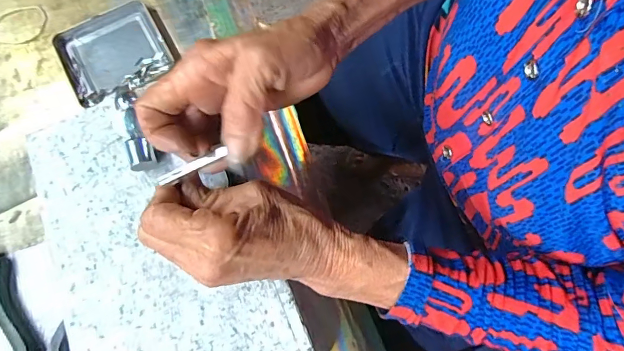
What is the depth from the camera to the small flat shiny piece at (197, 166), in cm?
22.7
